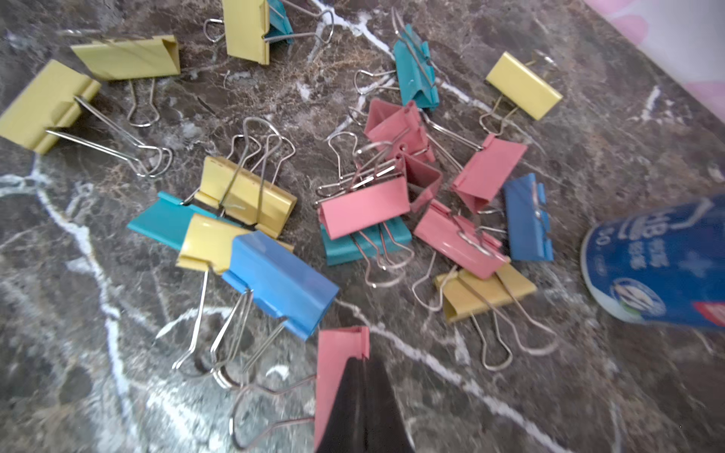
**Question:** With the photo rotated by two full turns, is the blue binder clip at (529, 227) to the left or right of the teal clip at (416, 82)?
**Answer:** right

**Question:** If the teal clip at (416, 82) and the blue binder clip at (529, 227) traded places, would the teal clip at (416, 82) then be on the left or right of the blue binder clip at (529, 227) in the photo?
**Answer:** right

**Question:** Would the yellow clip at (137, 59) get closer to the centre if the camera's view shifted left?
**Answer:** yes

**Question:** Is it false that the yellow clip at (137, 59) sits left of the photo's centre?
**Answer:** no

